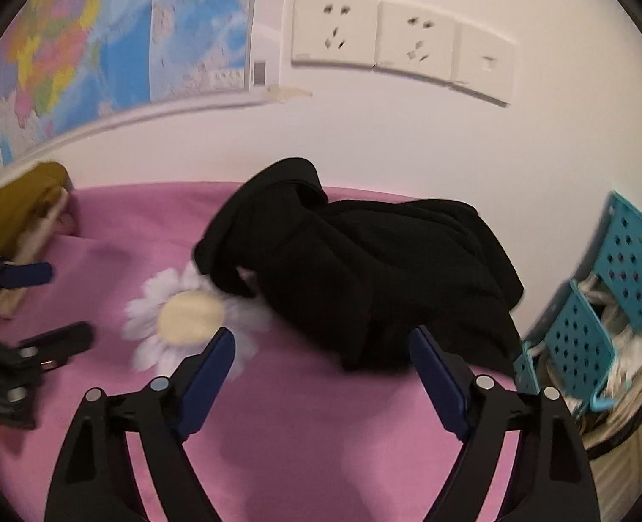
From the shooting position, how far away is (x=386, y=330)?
0.505 feet

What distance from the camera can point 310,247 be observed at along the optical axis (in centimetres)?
17.0

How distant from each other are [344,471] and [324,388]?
5.6cm

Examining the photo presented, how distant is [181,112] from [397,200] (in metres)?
0.265

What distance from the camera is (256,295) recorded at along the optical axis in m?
0.204

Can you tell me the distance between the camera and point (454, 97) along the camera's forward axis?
0.203m

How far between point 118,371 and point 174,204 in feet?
0.690

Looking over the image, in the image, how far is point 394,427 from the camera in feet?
0.426

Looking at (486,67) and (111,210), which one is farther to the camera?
(111,210)

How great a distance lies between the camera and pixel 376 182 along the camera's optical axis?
27.8 cm

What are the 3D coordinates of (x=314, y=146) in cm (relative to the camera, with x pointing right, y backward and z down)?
(-0.7, -25.5, -12.0)

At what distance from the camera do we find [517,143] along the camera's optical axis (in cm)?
22.2

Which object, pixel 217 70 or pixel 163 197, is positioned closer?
pixel 217 70

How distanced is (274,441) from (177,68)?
0.338 m

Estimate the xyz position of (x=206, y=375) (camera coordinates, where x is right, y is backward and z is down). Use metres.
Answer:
(-0.041, -0.079, 0.040)

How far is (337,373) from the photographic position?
159 millimetres

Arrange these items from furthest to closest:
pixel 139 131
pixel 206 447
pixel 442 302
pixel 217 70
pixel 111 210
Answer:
pixel 111 210 > pixel 139 131 > pixel 217 70 > pixel 442 302 > pixel 206 447

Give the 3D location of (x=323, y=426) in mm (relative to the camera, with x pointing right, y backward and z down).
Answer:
(2, -131, 97)

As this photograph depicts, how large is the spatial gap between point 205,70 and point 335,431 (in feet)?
1.072

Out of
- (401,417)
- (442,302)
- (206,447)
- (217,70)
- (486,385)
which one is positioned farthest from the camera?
(217,70)

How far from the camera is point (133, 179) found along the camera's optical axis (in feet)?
0.905

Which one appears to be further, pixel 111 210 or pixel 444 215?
pixel 111 210

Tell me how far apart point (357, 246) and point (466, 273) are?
0.289 ft
